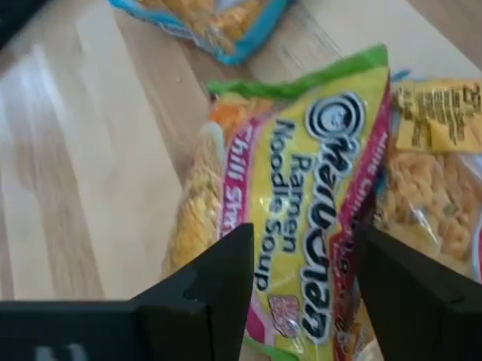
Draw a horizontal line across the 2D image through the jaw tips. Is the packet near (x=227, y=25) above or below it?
above
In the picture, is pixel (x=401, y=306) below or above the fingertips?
below
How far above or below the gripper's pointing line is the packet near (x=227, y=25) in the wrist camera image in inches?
3.1 up
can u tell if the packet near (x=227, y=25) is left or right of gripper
left
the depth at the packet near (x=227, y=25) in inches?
7.8
